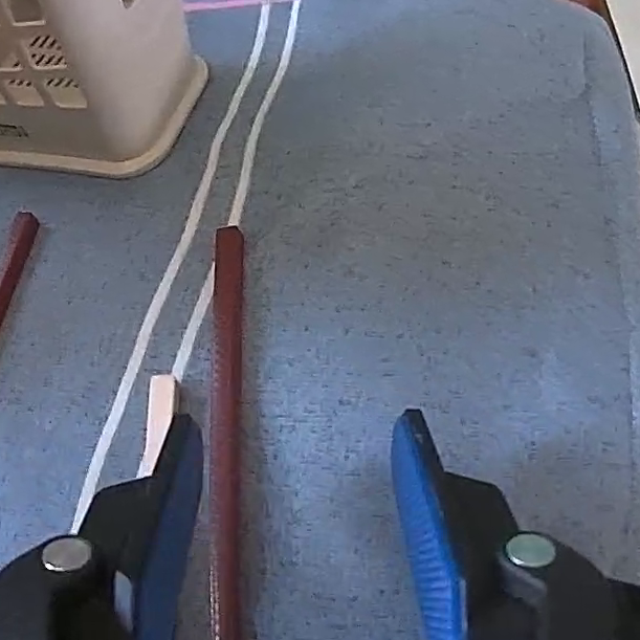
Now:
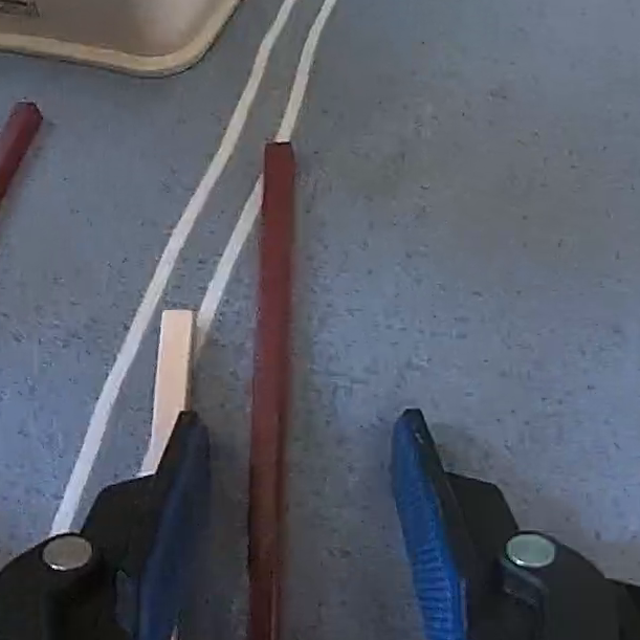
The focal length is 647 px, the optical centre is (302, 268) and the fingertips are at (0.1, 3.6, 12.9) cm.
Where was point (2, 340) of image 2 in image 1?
[19, 412]
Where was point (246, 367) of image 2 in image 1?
[207, 419]
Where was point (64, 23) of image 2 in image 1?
[47, 141]
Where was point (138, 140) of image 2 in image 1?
[118, 235]
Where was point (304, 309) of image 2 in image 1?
[253, 365]
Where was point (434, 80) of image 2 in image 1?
[359, 150]
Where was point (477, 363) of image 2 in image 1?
[400, 397]
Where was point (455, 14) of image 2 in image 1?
[378, 84]
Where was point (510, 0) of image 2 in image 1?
[427, 65]
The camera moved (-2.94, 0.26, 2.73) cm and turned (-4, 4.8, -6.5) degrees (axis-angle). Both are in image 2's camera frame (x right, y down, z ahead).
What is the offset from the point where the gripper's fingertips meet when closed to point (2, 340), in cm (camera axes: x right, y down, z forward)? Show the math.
In image 1: (19, 412)
Lens distortion: too large to triangulate
Depth ~ 13.6 cm
Right of the camera ~ -6.9 cm
Down from the camera ~ 1.6 cm
From the fingertips = (right, down, depth) - fingertips = (-6.9, 1.6, 13.6) - (0.1, 3.6, 12.9) = (-7.0, -2.0, 0.7) cm
Would closing now pinch that exact spot? no
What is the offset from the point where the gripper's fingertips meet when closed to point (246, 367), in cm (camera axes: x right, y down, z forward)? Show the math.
In image 1: (207, 419)
Lens distortion: small
Without the rotation = (207, 419) rotated by (4, -4.8, 6.5) degrees = (138, 359)
Disparity in x = 138 - 246 = -108 px
Pixels from centre = 138 - 302 = -164 px
Depth = (focal length * move right - pixels from centre * move ahead) / disparity = (647 * (-2.94) - (-164) * 2.73) / (-108) = (-1902.18 - (-447.72)) / (-108) = -1454.46 / (-108) = 13.5 cm
Right of the camera = (x - centre x) * depth / focal length = (246 - 302) * 13.5 / 647 = -1.2 cm
Down from the camera = (y - centre y) * depth / focal length = (367 - 268) * 13.5 / 647 = 2.1 cm
From the fingertips = (right, down, depth) - fingertips = (-1.2, 2.1, 13.5) - (0.1, 3.6, 12.9) = (-1.3, -1.5, 0.6) cm
Would closing now pinch that exact spot? maybe
